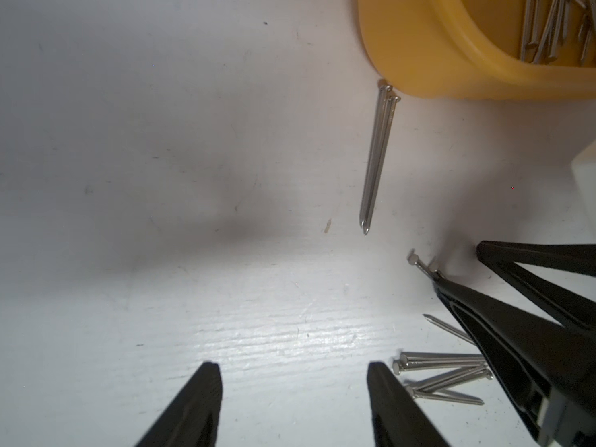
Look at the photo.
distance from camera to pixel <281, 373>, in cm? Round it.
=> 16 centimeters.
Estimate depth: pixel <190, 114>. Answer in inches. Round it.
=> 5 inches.
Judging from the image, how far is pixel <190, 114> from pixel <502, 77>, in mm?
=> 127 millimeters.
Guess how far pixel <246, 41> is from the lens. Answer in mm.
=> 130 millimeters.
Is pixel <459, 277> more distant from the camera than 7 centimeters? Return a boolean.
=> True
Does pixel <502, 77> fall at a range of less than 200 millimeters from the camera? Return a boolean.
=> True
